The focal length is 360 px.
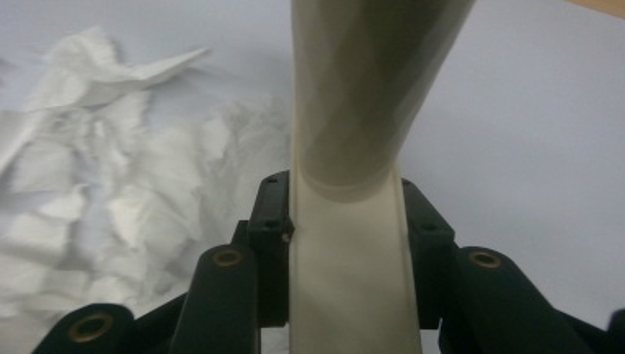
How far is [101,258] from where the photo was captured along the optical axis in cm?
15.0

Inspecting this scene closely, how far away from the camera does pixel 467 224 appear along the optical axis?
0.183 metres

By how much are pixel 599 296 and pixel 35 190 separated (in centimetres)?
27.0

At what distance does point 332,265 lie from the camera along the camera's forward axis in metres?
0.078

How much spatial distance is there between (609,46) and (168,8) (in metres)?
0.294

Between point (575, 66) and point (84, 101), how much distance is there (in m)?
0.295

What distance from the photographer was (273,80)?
207mm

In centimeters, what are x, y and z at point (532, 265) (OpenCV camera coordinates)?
(10.9, 4.4, 17.8)

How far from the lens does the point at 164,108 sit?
18.8 centimetres

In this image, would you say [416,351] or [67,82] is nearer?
[416,351]

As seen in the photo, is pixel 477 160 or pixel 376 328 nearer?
pixel 376 328

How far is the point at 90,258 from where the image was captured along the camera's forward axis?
150 mm

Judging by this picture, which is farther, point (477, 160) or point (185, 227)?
point (477, 160)

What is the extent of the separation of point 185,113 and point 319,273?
14.3 centimetres

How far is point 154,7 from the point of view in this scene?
0.724 feet

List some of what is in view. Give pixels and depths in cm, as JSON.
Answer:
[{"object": "red-tipped brush", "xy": [354, 234], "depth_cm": 8.2}]

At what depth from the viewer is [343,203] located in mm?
87

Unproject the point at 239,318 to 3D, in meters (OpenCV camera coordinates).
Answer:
(-0.012, 0.023, 0.056)
